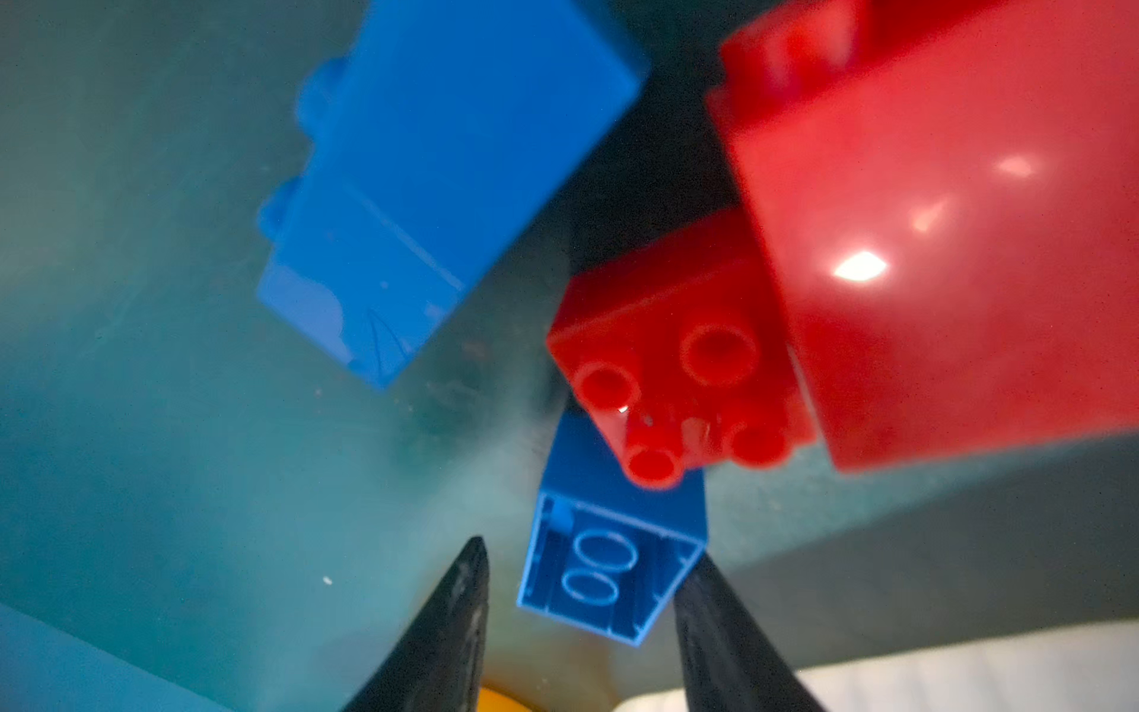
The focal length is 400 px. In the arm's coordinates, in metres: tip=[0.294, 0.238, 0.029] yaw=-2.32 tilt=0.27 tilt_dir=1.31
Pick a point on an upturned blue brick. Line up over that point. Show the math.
Upturned blue brick: pixel (607, 579)
Spot straight below the gripper: (567, 554)
Gap right in the picture ≈ 0.010 m
Gap up in the picture ≈ 0.008 m (measured parallel to the ground, though from here the point appears below the landing spot)
Picture right, in the arm's axes = (cos(yaw), sin(yaw)) = (cos(-2.32), sin(-2.32)) = (-0.681, -0.732)
Picture up, in the arm's axes = (-sin(yaw), cos(yaw)) = (0.732, -0.681)
Move = gap right * picture right + gap up * picture up = 0.010 * (-0.681, -0.732) + 0.008 * (0.732, -0.681) = (-0.001, -0.013) m
Target = tip + move = (0.294, 0.238) + (-0.001, -0.013) = (0.293, 0.225) m
Length of the move = sqrt((-0.001)^2 + (-0.013)^2) = 0.013 m
Lined up before moving (within 0.02 m)? 0.013 < 0.02, so yes
